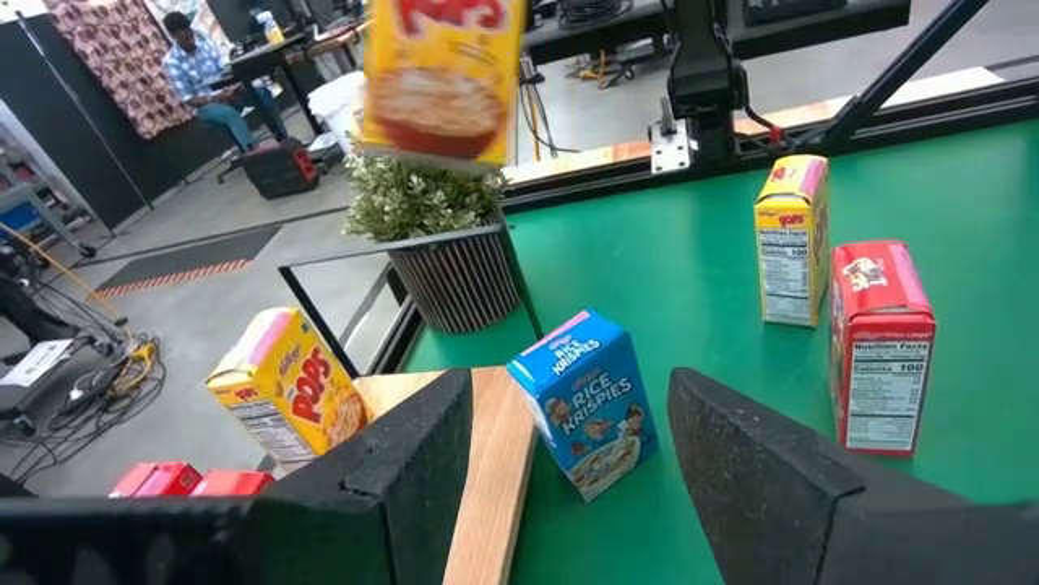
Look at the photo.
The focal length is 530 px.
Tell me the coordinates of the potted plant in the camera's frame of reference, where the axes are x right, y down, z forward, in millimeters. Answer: [-100, -90, 491]
